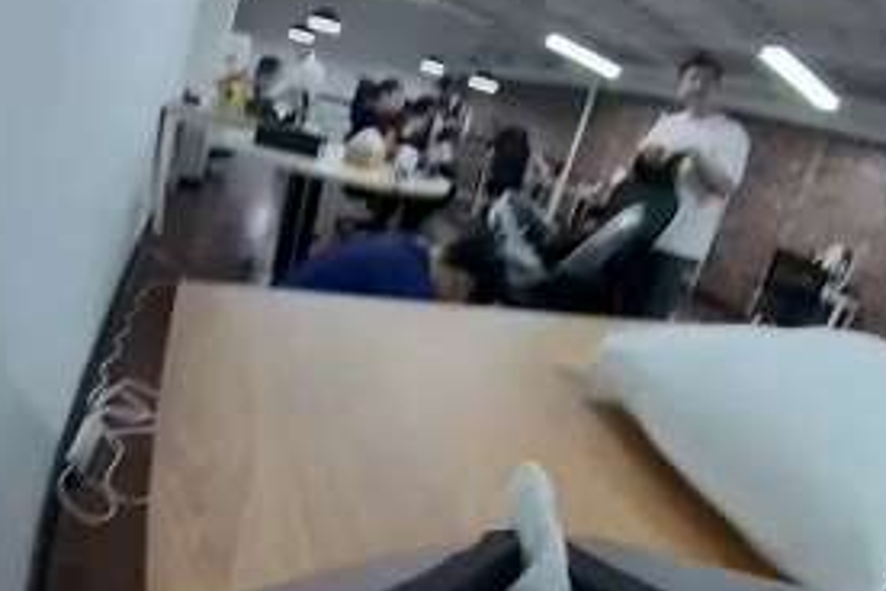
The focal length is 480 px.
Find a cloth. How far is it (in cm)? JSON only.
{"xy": [373, 261], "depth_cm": 130.5}
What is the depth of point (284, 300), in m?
0.551
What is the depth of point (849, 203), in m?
4.520
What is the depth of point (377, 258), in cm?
131.6
